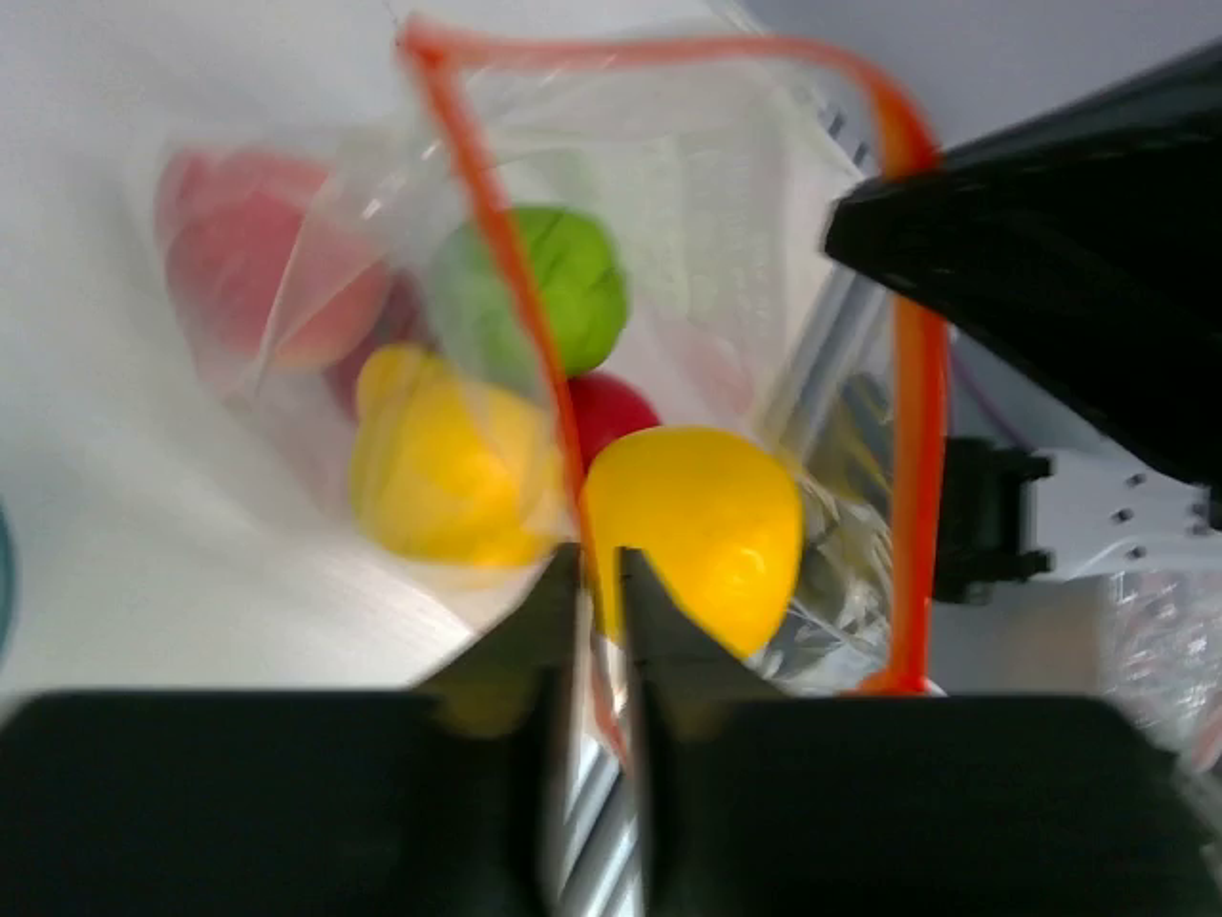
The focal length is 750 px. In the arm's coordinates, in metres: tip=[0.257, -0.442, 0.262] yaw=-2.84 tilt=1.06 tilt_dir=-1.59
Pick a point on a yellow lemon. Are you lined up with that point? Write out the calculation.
Yellow lemon: pixel (455, 469)
Where the gripper would land if it went straight down: (455, 555)
Gap right in the image ≈ -0.003 m
Gap up in the image ≈ 0.026 m
Image right, in the arm's axes = (cos(yaw), sin(yaw)) = (cos(-2.84), sin(-2.84)) = (-0.955, -0.297)
Image up, in the arm's axes = (-sin(yaw), cos(yaw)) = (0.297, -0.955)
Move = gap right · image right + gap up · image up = -0.003 · (-0.955, -0.297) + 0.026 · (0.297, -0.955) = (0.011, -0.024) m
Target = tip + move = (0.257, -0.442) + (0.011, -0.024) = (0.268, -0.466) m
Distance to move = √(0.011² + (-0.024)²) = 0.026 m
Lined up (within 0.02 m)? 0.026 ≥ 0.02, so no
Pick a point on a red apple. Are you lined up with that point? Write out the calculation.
Red apple: pixel (231, 209)
Where the gripper would land if it went straight down: (455, 555)
Gap right in the image ≈ -0.066 m
Gap up in the image ≈ 0.156 m
Image right, in the arm's axes = (cos(yaw), sin(yaw)) = (cos(-2.84), sin(-2.84)) = (-0.955, -0.297)
Image up, in the arm's axes = (-sin(yaw), cos(yaw)) = (0.297, -0.955)
Move = gap right · image right + gap up · image up = -0.066 · (-0.955, -0.297) + 0.156 · (0.297, -0.955) = (0.109, -0.129) m
Target = tip + move = (0.257, -0.442) + (0.109, -0.129) = (0.366, -0.571) m
Distance to move = √(0.109² + (-0.129)²) = 0.169 m
Lined up (within 0.02 m)? 0.169 ≥ 0.02, so no
